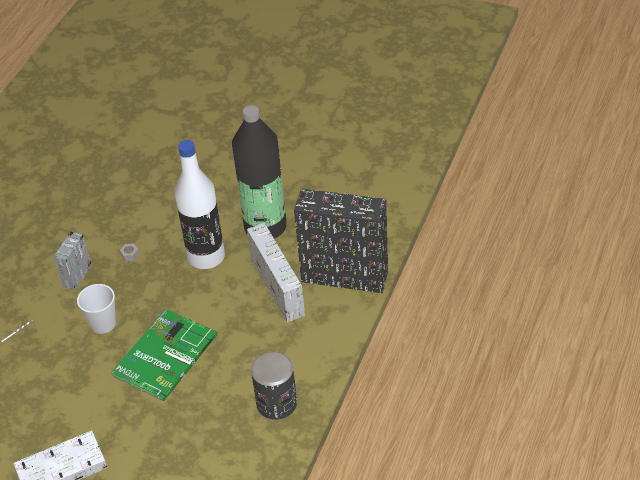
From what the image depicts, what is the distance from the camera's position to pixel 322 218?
7.784ft

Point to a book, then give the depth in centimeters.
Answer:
[164,354], 240.7 centimeters

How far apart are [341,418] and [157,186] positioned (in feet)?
3.171

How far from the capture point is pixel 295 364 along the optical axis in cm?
238.7

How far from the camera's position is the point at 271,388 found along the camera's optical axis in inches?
87.85

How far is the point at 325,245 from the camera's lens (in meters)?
2.426

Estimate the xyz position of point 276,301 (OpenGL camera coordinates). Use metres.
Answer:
(-0.084, -0.119, -2.481)

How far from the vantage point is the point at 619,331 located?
3531 mm

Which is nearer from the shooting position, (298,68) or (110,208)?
(110,208)

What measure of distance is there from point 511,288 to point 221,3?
117.7cm

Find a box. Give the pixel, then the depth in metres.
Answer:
(342, 240), 2.405 metres

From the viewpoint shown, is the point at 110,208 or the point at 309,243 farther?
the point at 110,208

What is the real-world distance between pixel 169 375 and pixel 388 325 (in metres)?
1.305

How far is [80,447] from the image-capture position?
225.8 centimetres

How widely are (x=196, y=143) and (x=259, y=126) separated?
0.423m

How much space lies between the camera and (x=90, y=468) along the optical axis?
2235mm

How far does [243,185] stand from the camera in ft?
8.215

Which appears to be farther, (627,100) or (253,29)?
(627,100)

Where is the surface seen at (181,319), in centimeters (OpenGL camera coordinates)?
(-26.5, -15.2, -246.2)
